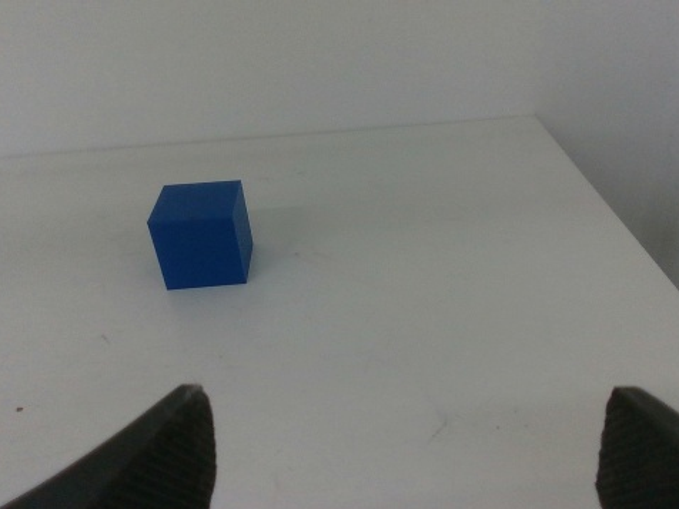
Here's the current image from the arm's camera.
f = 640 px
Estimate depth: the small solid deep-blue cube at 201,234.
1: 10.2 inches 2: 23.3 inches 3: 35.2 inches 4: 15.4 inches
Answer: 4
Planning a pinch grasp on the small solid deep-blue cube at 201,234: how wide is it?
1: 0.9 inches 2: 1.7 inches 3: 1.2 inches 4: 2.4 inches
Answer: 4
